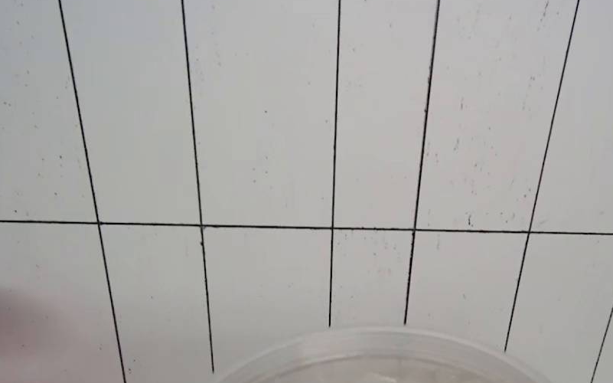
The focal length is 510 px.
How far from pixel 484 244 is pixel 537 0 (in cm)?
13.4

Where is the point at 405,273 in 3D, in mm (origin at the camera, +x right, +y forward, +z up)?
(66, 327, -51)

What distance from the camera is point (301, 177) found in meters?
0.310

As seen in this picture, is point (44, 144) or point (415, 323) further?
point (415, 323)

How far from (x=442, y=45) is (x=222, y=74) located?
0.119 meters

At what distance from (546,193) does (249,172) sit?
7.14 inches

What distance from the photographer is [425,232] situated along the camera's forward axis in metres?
0.319

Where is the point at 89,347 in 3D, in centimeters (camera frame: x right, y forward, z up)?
(-13.5, 34.0, -9.5)

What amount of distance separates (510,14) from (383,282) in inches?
6.39

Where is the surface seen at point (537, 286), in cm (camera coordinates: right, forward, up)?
(15.8, 32.9, -6.1)

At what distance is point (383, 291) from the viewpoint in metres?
0.331

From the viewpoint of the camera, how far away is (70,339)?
1.110ft

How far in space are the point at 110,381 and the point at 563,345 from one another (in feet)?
1.035

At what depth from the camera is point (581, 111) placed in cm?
29.4

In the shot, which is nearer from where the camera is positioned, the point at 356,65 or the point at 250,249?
the point at 356,65

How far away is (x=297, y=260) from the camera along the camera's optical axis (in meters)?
0.325

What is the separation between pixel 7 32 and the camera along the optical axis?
0.958 feet

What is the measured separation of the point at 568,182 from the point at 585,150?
20 millimetres

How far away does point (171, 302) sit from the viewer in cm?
33.3

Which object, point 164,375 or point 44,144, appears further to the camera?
point 164,375

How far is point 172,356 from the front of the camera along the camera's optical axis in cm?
34.4
